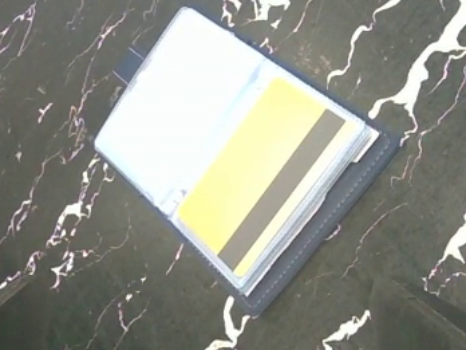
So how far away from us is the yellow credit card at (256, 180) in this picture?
0.276 meters
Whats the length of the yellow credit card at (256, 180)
0.087 meters
